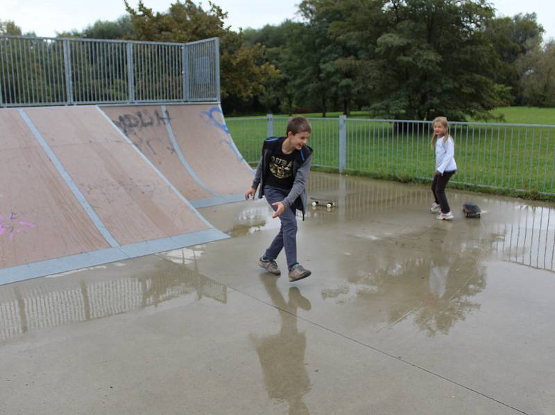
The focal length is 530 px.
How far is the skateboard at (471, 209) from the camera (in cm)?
817.2
